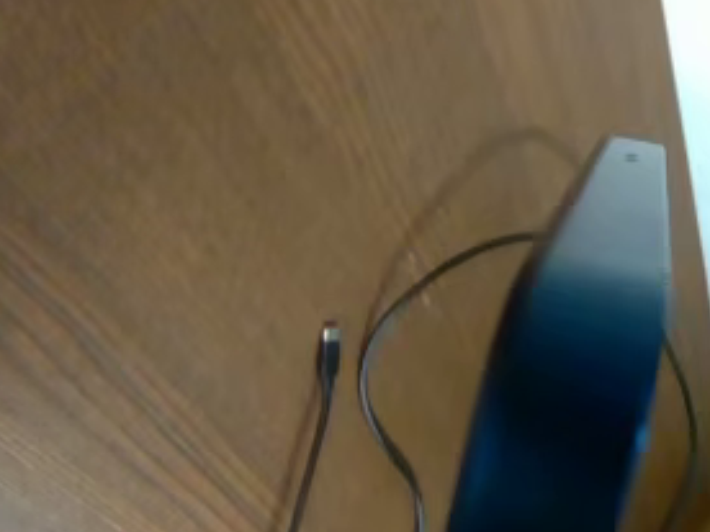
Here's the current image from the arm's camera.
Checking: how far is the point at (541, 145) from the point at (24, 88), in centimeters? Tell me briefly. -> The real-world distance between the point at (541, 145) and the point at (24, 88) is approximately 29.5cm.
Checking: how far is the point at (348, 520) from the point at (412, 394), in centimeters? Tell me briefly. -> The real-world distance between the point at (348, 520) and the point at (412, 394) is approximately 8.4cm.
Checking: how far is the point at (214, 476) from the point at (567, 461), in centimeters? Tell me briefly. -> The real-world distance between the point at (214, 476) and the point at (567, 461) is approximately 36.9cm.
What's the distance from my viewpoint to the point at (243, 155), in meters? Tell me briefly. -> The z-distance from the camera to the point at (243, 155) is 0.366m.
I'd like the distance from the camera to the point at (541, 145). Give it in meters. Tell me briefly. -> The distance between the lens and the point at (541, 145) is 0.497m.
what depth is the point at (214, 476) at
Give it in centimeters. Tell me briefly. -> Measured from the camera, the point at (214, 476) is 40.8cm away.
